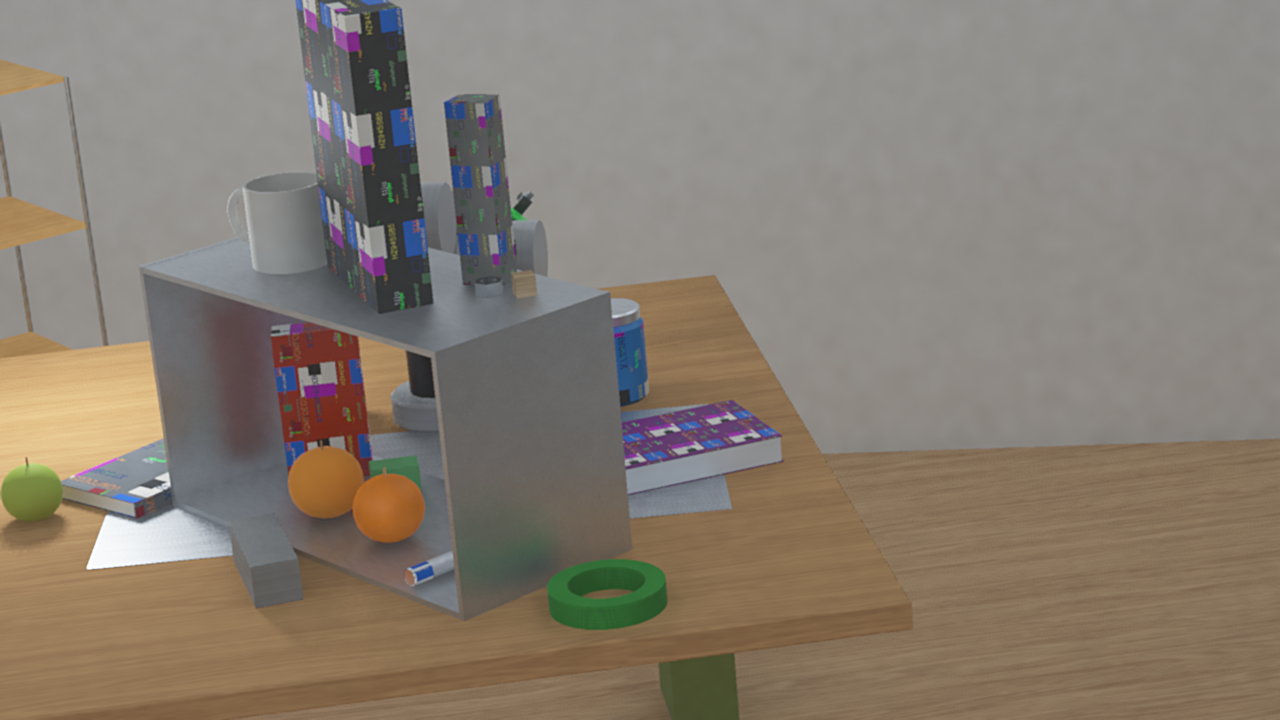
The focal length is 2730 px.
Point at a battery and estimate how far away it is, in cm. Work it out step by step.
Location: (429, 569)
Edges: (405, 579), (452, 560)
Apparent size = sqrt((452 - 405)**2 + (579 - 560)**2) = 51 px
Actual size ~ 5.3 cm
Distance from the camera = focal length * actual size / apparent size = 2730 * 5.3 / 51 = 283.7 cm
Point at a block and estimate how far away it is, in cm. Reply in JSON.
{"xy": [265, 560], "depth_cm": 268.9}
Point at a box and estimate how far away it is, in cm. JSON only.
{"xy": [366, 150], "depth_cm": 261.0}
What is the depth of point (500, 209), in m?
2.701
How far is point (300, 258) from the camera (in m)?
2.819
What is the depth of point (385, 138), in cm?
261.4
